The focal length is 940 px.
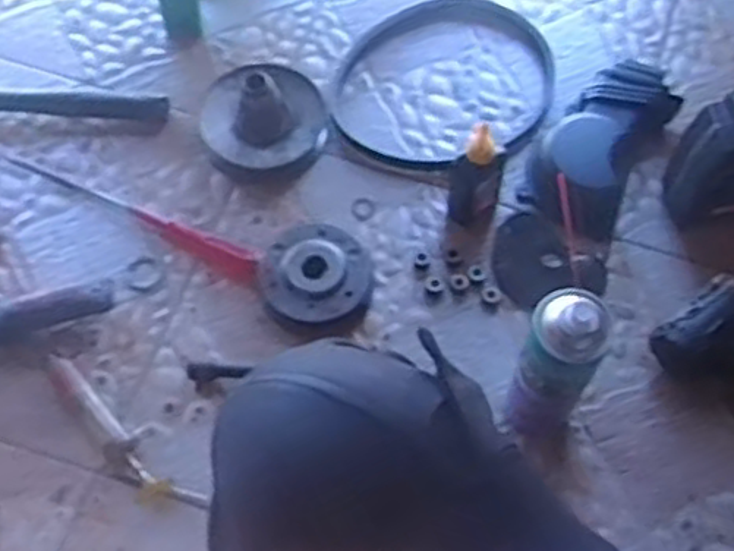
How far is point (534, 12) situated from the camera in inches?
45.05

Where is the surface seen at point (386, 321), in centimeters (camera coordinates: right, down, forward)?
(2.0, 4.7, 95.6)

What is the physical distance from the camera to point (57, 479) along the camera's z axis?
2.902 ft

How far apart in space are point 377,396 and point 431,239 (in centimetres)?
59.4

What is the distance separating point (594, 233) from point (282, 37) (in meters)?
0.439

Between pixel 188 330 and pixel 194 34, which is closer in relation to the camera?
pixel 188 330

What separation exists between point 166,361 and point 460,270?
0.311 m

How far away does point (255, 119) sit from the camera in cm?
101.8

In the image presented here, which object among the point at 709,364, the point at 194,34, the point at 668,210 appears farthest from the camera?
the point at 194,34

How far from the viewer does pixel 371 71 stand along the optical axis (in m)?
1.103

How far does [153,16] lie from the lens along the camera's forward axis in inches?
44.97

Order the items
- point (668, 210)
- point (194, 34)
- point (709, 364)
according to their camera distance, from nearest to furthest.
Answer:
1. point (709, 364)
2. point (668, 210)
3. point (194, 34)

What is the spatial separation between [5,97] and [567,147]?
629 mm

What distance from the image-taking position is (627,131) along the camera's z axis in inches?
39.69

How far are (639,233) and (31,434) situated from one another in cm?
64.9

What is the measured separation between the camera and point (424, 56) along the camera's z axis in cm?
111.9

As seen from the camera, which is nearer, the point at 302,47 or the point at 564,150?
the point at 564,150

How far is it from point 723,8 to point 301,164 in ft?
1.842

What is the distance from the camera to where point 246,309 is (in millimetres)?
957

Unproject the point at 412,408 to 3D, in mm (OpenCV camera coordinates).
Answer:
(20, 58, 411)

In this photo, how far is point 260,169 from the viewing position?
40.60 inches

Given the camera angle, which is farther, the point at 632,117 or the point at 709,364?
the point at 632,117

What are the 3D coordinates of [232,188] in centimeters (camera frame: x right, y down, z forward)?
(-14.5, -9.4, 103.9)
